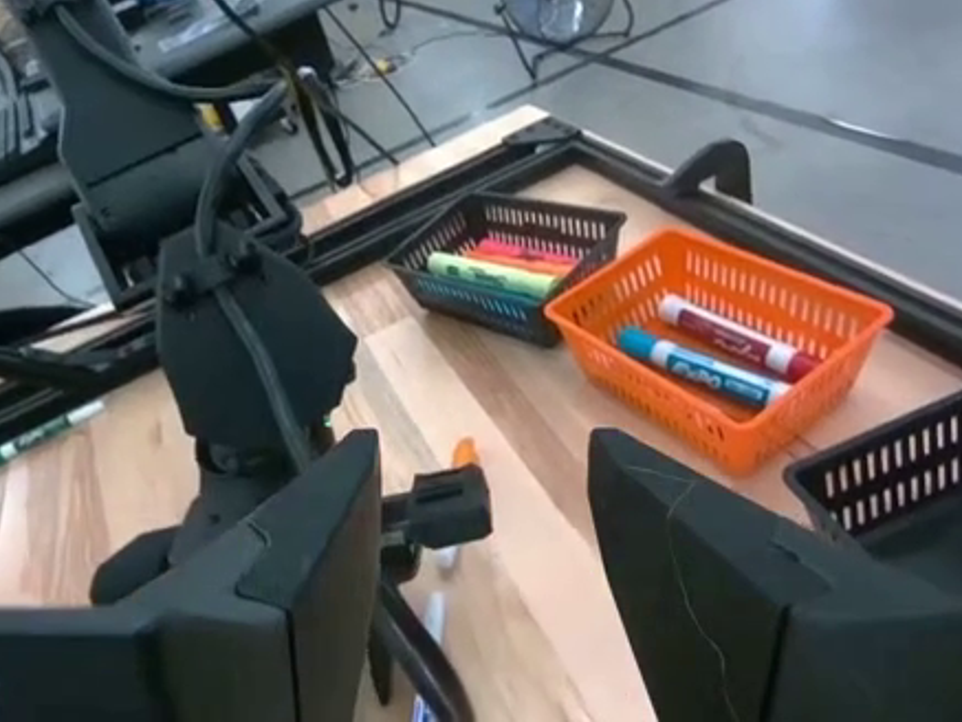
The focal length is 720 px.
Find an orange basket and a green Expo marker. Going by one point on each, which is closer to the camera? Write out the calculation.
Orange basket: pixel (802, 311), depth ≈ 40.2 cm
Green Expo marker: pixel (64, 423), depth ≈ 60.3 cm
Comparison: 40.2 < 60.3
Closer to the camera: orange basket
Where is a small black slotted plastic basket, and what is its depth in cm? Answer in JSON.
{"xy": [558, 227], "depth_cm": 55.0}
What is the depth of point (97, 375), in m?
0.62
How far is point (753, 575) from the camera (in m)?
0.06
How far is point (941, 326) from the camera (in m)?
0.39
